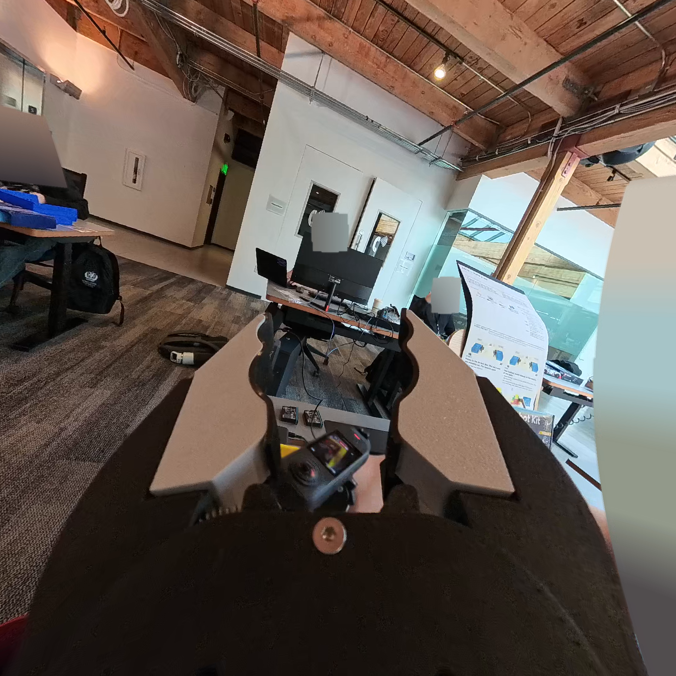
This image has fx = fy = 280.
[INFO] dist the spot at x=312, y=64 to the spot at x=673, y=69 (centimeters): 362.9
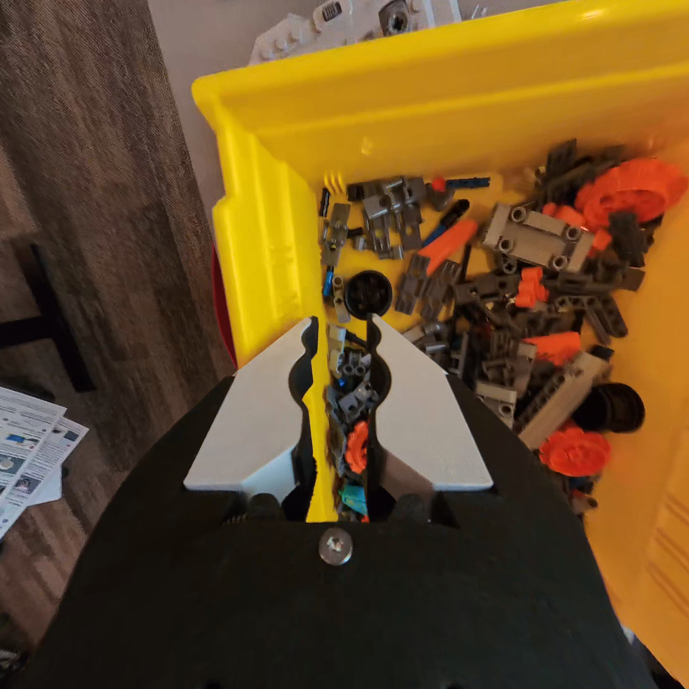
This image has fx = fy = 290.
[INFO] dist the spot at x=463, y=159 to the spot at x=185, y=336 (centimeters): 109.4
